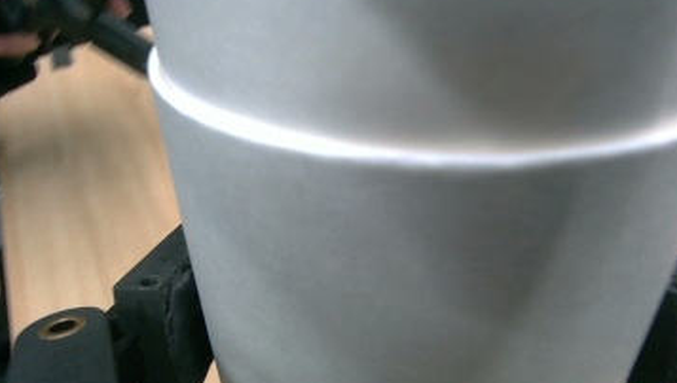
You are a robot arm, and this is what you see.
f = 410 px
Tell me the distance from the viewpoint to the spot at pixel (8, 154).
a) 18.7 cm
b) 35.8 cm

b)

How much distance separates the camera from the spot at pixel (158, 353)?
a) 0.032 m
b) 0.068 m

b)

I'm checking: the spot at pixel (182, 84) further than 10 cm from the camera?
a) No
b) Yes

a)

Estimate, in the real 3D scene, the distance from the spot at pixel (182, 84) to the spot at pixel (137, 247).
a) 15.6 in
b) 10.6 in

b)

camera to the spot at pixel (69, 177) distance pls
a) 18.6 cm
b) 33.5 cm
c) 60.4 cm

b)

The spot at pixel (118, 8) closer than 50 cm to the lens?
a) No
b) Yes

b)

